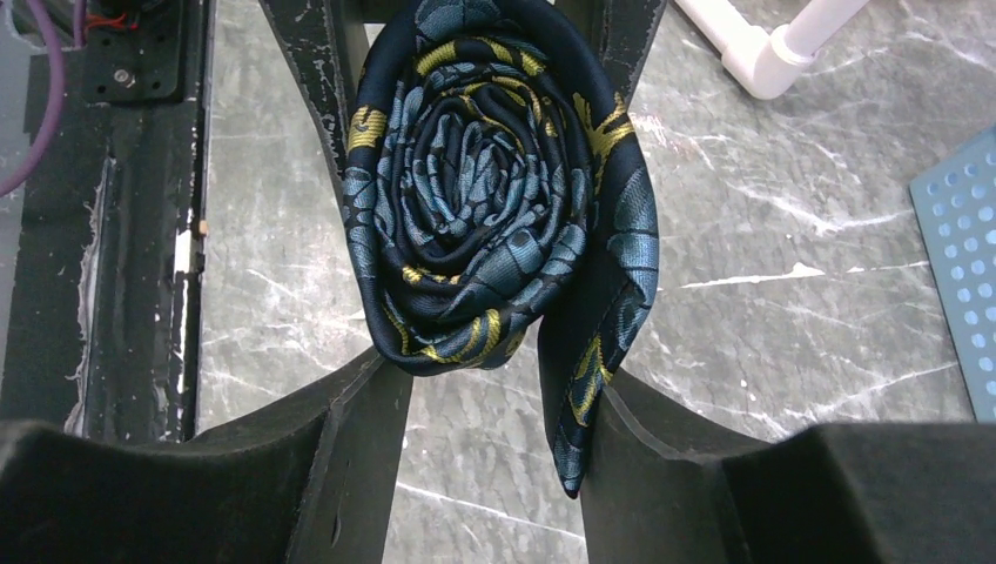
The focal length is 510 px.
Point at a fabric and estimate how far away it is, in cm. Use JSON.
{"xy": [499, 212], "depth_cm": 11.4}
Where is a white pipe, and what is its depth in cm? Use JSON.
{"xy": [766, 59], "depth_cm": 34.9}
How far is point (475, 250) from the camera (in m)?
0.110
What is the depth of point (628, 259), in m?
0.092
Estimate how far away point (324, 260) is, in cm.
35.7
